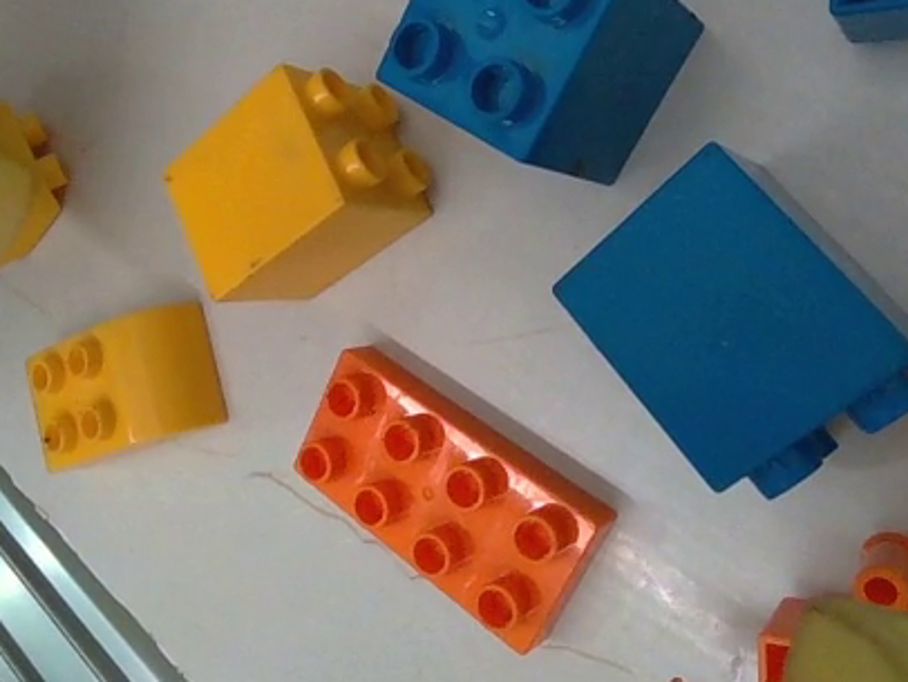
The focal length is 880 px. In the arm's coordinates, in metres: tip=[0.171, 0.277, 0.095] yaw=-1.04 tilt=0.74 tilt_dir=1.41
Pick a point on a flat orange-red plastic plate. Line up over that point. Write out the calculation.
Flat orange-red plastic plate: pixel (455, 493)
Where the gripper would land: (611, 502)
Error right in the picture ~ -0.027 m
Error up in the picture ~ 0.000 m
Picture right, in the arm's axes = (cos(yaw), sin(yaw)) = (cos(-1.04), sin(-1.04)) = (0.506, -0.862)
Picture up, in the arm's axes = (-sin(yaw), cos(yaw)) = (0.862, 0.506)
Move = error right * picture right + error up * picture up = -0.027 * (0.506, -0.862) + 0.000 * (0.862, 0.506) = (-0.014, 0.023) m
Goal = tip + move = (0.171, 0.277) + (-0.014, 0.023) = (0.157, 0.300) m
Length of the move = sqrt((-0.014)**2 + 0.023**2) = 0.027 m
Lined up before moving (within 0.02 m)? 0.027 >= 0.02, so no
